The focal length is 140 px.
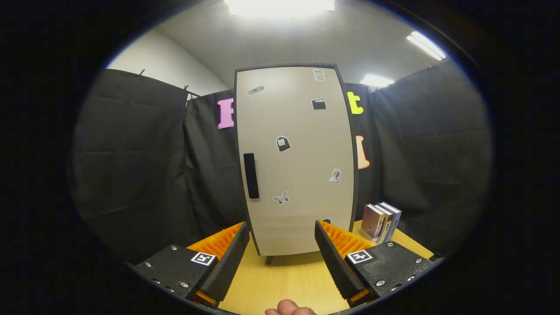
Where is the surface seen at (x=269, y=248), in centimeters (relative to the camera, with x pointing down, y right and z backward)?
(37.8, -5.5, -41.7)

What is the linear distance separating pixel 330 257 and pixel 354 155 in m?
0.368

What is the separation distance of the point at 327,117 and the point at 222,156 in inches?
37.41

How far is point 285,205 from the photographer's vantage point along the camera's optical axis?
0.412 metres

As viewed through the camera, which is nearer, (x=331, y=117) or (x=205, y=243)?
(x=205, y=243)

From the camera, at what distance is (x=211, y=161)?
1.072 metres

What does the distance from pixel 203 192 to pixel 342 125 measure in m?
1.210

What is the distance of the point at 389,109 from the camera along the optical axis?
29.39 inches

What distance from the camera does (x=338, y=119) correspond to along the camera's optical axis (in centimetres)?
38.3

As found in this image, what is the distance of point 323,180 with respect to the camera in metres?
0.405

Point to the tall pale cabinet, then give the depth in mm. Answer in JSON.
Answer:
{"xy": [293, 161], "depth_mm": 406}

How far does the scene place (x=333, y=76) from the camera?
0.369 m

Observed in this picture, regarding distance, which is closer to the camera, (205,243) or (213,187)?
(205,243)

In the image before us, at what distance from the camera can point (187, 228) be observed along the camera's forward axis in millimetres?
897

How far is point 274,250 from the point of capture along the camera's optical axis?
417mm

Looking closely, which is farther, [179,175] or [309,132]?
[179,175]

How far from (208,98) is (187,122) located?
322 millimetres

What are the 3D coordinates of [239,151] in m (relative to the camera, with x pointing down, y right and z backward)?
(-0.026, -0.132, -0.408)

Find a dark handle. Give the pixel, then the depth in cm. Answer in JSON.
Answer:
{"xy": [251, 175], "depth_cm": 40.3}

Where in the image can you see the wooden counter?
[280,280]
